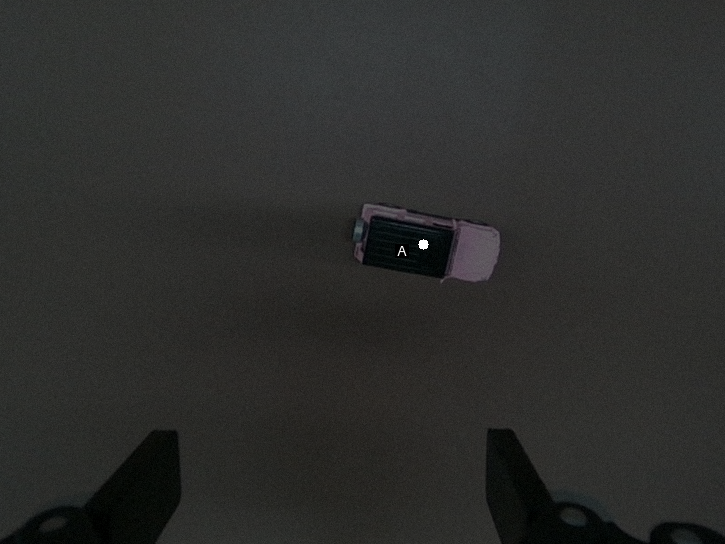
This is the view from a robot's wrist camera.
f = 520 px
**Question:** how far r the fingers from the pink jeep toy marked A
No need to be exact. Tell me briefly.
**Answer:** 28 cm from the fingertips.

